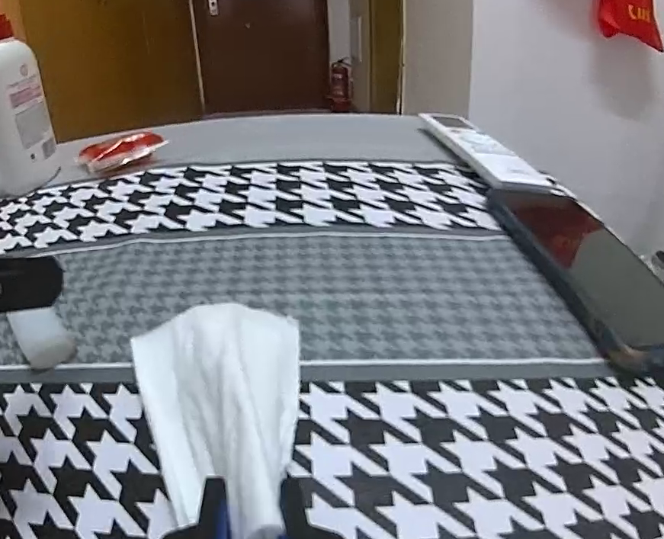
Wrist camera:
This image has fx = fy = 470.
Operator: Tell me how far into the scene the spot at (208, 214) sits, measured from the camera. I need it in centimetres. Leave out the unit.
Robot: 29.0
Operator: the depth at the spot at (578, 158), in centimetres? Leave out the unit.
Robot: 130.9
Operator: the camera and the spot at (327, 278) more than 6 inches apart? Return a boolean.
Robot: true
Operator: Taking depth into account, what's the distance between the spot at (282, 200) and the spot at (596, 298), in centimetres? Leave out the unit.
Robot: 20.0
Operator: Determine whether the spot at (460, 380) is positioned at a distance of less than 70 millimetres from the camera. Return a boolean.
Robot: false
